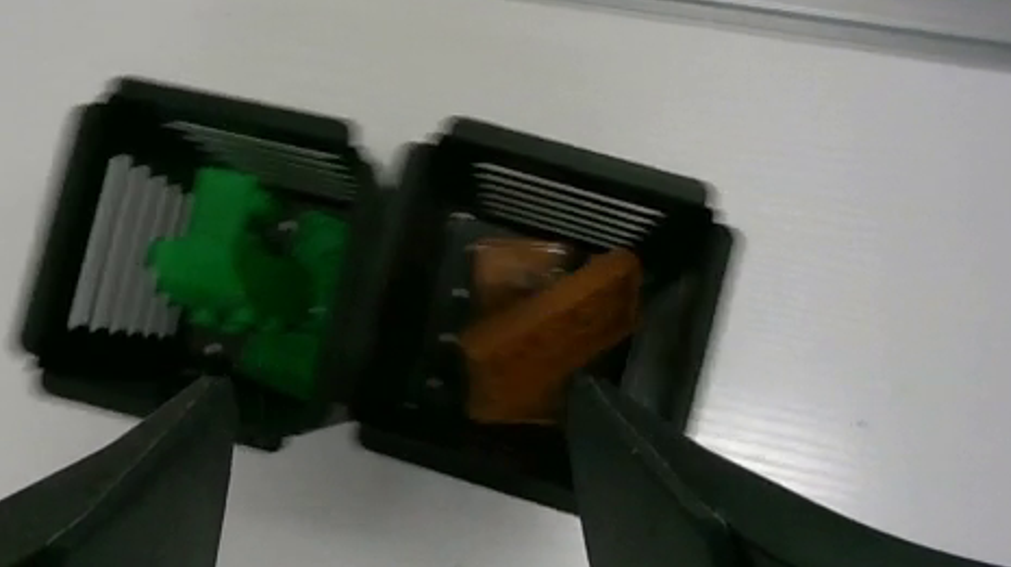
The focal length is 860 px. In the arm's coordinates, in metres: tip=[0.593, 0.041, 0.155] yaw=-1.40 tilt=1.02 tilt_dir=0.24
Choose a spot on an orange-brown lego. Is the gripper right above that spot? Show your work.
Orange-brown lego: pixel (522, 350)
Spot straight below the gripper: (452, 403)
Offset right in the picture ≈ 0.024 m
Offset up in the picture ≈ 0.015 m
Picture right, in the arm's axes = (cos(yaw), sin(yaw)) = (cos(-1.40), sin(-1.40)) = (0.170, -0.985)
Picture up, in the arm's axes = (-sin(yaw), cos(yaw)) = (0.985, 0.170)
Move = offset right × picture right + offset up × picture up = 0.024 × (0.170, -0.985) + 0.015 × (0.985, 0.170) = (0.019, -0.021) m
New position = tip + move = (0.593, 0.041) + (0.019, -0.021) = (0.612, 0.020) m
Length of the move = √(0.019² + (-0.021)²) = 0.028 m
Lined up (within 0.02 m)? 0.028 ≥ 0.02, so no
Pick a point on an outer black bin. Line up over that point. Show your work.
Outer black bin: pixel (111, 348)
Spot straight below the gripper: (452, 403)
Offset right in the picture ≈ -0.098 m
Offset up in the picture ≈ 0.016 m
Picture right, in the arm's axes = (cos(yaw), sin(yaw)) = (cos(-1.40), sin(-1.40)) = (0.170, -0.985)
Picture up, in the arm's axes = (-sin(yaw), cos(yaw)) = (0.985, 0.170)
Move = offset right × picture right + offset up × picture up = -0.098 × (0.170, -0.985) + 0.016 × (0.985, 0.170) = (-0.001, 0.099) m
New position = tip + move = (0.593, 0.041) + (-0.001, 0.099) = (0.592, 0.140) m
Length of the move = √((-0.001)² + 0.099²) = 0.099 m
Lined up before moving (within 0.02 m)? 0.099 ≥ 0.02, so no
